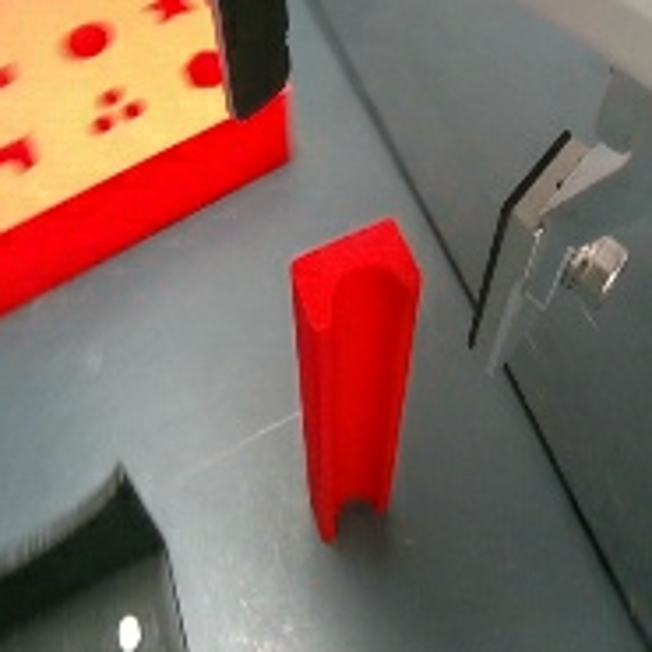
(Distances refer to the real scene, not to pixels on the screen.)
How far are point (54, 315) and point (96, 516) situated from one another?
6.20 inches

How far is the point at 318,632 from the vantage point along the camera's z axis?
274 mm

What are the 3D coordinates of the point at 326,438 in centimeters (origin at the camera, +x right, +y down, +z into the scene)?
(0.0, 3.3, 21.5)

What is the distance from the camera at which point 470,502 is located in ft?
0.98

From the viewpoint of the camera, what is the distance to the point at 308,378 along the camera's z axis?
0.20 m

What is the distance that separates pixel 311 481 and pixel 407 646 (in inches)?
3.05

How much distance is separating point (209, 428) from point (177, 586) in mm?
68

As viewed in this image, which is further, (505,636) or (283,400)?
(283,400)

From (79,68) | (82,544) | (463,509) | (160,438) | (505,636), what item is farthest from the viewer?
(79,68)

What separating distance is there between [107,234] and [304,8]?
253 millimetres

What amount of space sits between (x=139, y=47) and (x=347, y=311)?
11.46 inches

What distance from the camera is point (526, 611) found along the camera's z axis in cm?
27.6

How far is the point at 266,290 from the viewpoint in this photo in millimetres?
363

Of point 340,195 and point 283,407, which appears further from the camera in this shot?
point 340,195

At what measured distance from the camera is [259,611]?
0.28 metres

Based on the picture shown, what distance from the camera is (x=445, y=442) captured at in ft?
1.03

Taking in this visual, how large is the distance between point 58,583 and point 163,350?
11.8cm

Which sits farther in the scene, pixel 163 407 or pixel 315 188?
pixel 315 188

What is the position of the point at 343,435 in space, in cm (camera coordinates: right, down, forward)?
(0.8, 3.6, 24.6)

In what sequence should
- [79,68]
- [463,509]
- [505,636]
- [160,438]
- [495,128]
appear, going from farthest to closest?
[79,68] > [495,128] > [160,438] > [463,509] > [505,636]

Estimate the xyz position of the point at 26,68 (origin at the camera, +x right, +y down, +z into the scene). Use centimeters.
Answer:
(-21.2, -13.7, 38.6)

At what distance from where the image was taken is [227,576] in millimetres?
286

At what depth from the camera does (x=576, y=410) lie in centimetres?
29.5
